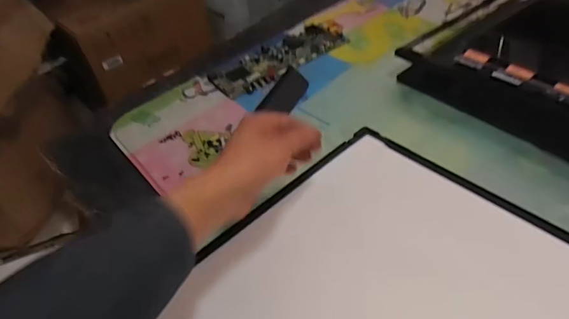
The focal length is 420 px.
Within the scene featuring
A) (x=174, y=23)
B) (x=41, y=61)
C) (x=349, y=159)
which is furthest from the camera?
(x=174, y=23)

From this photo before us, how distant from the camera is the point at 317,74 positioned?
78.9 centimetres

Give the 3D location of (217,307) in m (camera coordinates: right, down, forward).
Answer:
(-0.077, 0.171, 0.478)

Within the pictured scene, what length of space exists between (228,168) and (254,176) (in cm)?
2.5

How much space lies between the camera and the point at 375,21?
0.918 meters

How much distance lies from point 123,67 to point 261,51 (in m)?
0.419

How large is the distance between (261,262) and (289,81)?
38.9 cm

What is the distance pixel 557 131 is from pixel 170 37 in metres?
0.934

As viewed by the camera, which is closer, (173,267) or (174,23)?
(173,267)

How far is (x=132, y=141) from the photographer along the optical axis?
0.716m

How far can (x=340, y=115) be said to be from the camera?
27.84 inches

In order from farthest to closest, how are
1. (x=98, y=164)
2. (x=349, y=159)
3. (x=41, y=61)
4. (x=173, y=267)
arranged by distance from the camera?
(x=41, y=61), (x=98, y=164), (x=349, y=159), (x=173, y=267)

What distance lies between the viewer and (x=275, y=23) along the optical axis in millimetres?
976

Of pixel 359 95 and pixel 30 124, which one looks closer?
pixel 359 95

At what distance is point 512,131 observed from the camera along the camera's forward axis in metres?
0.610

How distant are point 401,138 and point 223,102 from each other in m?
0.324

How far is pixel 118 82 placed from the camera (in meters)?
1.072

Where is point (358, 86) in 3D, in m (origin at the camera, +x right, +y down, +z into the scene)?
(0.133, -0.132, 0.751)

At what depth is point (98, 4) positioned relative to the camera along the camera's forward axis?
1.076 meters

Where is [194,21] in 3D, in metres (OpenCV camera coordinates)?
(-0.251, -0.384, 1.159)

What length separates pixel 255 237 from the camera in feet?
1.688

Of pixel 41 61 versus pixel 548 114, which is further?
pixel 41 61

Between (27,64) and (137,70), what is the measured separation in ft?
0.962
